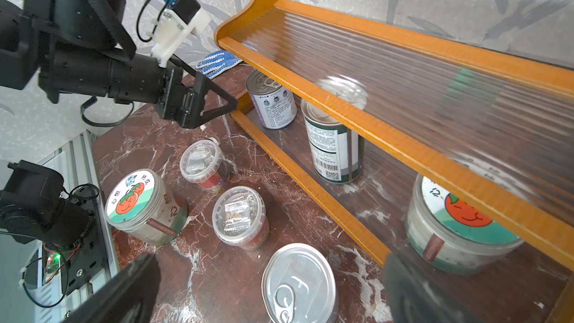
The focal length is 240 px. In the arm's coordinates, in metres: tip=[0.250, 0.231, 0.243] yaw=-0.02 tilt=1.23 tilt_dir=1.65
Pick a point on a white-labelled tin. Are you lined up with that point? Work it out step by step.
White-labelled tin: at (271, 97)
Where the gripper would land, going straight down: (324, 321)
Gap right in the picture ≈ -0.040 m
Gap up in the picture ≈ 0.269 m
Picture right, in the arm's axes = (cos(yaw), sin(yaw)) = (cos(-0.02), sin(-0.02)) = (1.000, -0.020)
Picture up, in the arm's axes = (-sin(yaw), cos(yaw)) = (0.020, 1.000)
Move = gap right * picture right + gap up * picture up = -0.040 * (1.000, -0.020) + 0.269 * (0.020, 1.000) = (-0.035, 0.270) m
New position = tip + move = (0.250, 0.231) + (-0.035, 0.270) = (0.215, 0.501) m
Length of the move = sqrt((-0.035)^2 + 0.270^2) = 0.272 m
Lined up (within 0.02 m)? 0.272 >= 0.02, so no
